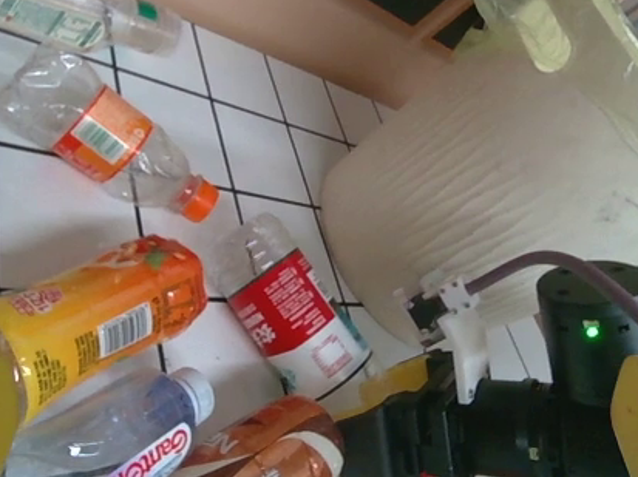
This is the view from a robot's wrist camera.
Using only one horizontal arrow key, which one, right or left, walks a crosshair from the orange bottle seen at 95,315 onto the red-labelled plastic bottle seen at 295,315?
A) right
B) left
A) right
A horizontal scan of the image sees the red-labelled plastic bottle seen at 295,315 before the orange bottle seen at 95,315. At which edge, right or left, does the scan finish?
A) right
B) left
B) left
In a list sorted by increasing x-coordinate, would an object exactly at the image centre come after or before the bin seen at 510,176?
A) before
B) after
A) before
